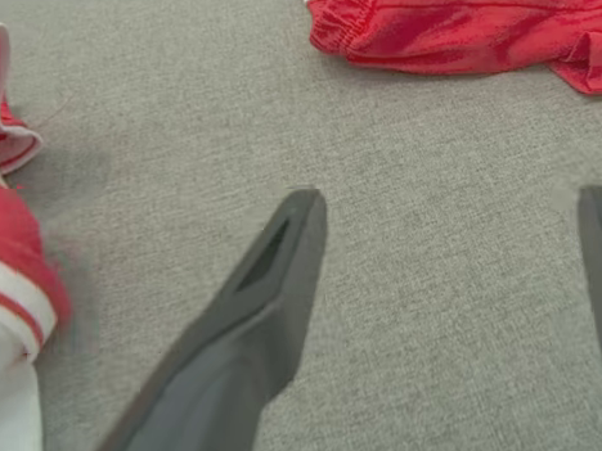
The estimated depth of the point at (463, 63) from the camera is 246 millimetres.
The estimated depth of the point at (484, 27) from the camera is 237 millimetres.
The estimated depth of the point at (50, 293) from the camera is 191 millimetres.
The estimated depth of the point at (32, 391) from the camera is 199 millimetres.
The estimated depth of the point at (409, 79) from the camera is 258 millimetres.
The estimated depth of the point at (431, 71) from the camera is 250 millimetres.
